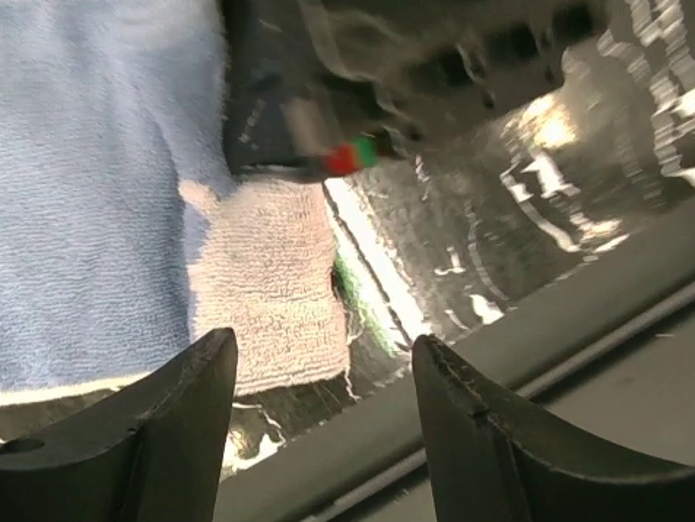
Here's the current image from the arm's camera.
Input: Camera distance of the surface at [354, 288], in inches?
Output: about 8.5 inches
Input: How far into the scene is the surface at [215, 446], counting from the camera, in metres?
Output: about 0.124 metres
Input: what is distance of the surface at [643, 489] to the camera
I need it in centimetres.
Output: about 4.3 centimetres
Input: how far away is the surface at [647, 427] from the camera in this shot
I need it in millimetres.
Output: about 238 millimetres
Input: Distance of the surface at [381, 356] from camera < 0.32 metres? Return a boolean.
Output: true
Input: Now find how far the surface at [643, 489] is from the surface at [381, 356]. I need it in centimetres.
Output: about 17.9 centimetres
